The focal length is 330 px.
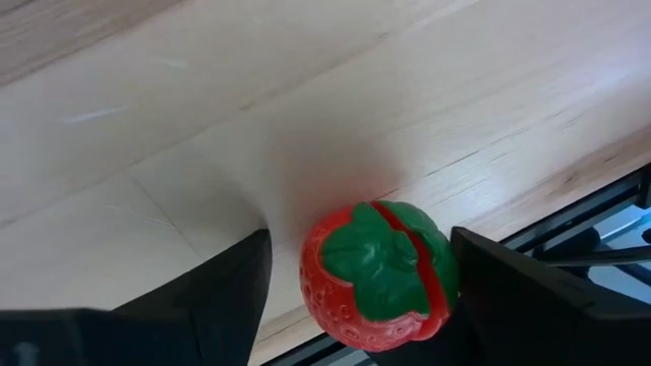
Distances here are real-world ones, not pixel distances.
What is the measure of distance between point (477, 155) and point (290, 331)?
0.099m

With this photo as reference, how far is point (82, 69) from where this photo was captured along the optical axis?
70 millimetres

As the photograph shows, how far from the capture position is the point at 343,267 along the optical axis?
0.087 m

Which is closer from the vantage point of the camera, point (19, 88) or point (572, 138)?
point (19, 88)

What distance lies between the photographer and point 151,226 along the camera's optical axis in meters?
0.093

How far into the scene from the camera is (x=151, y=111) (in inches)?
3.07

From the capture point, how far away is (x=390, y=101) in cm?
9.4

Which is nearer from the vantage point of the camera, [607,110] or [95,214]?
[95,214]

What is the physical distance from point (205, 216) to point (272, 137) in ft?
0.101

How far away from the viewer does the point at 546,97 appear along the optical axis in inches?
4.29

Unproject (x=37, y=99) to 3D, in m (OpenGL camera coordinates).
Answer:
(-0.063, 0.019, -0.071)

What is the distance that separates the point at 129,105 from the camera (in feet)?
0.250

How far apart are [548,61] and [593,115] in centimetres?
3.5

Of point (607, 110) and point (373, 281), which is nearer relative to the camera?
point (373, 281)

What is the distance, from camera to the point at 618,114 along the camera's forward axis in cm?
12.3

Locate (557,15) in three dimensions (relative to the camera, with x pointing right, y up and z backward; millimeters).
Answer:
(67, 50, -95)

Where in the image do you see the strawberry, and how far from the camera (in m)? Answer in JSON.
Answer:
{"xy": [378, 273], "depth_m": 0.086}

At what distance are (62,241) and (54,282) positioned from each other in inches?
0.60
